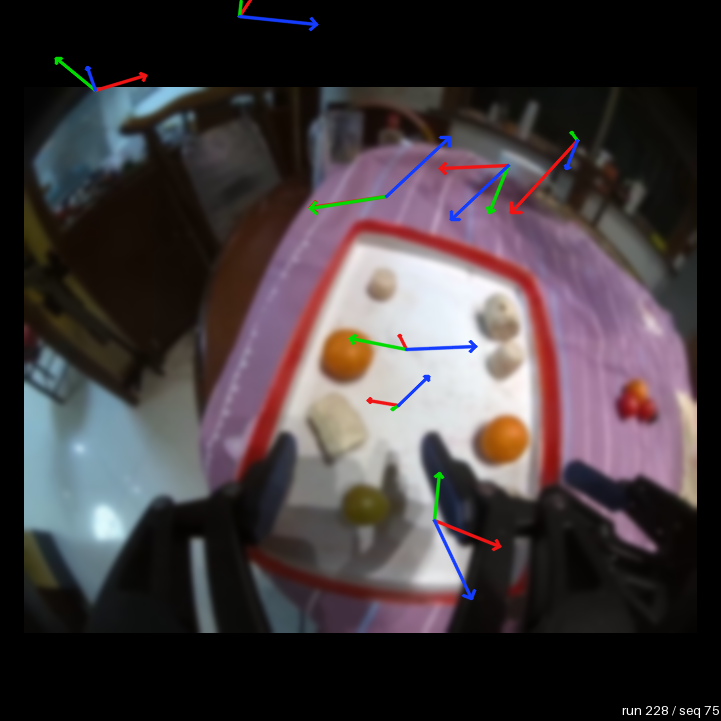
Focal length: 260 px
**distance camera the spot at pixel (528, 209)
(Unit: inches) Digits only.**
13.9

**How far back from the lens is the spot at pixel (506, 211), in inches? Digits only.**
13.4

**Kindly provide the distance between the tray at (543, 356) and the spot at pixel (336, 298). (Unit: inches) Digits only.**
7.7

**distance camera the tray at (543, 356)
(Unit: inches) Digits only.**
7.5

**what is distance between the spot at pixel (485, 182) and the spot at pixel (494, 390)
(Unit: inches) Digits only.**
14.6

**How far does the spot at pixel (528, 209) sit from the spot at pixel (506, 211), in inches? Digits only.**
3.2

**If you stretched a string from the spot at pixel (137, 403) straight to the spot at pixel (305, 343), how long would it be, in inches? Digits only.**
48.3

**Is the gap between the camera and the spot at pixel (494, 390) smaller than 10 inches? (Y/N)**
Y

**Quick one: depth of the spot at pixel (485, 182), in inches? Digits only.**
12.4

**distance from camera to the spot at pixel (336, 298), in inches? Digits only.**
8.7

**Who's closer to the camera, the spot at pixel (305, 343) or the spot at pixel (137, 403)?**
spot at pixel (305, 343)

